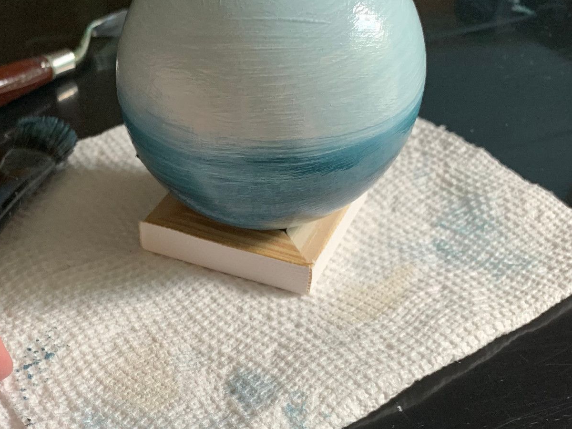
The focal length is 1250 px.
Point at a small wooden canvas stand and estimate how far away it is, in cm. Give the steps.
Pixel: (248, 244)
Opposite edges: (141, 234), (331, 251)
Apparent span = sqrt((331 - 141)^2 + (251 - 234)^2) = 191 px
Real span: about 6.1 cm
Depth = focal length * real span / apparent span = 1250 * 6.1 / 191 = 39.9 cm
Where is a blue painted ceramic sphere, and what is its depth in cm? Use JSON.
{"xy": [271, 64], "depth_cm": 34.3}
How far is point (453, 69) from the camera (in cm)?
51.4
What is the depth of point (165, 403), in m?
0.361
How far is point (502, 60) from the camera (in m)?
0.520
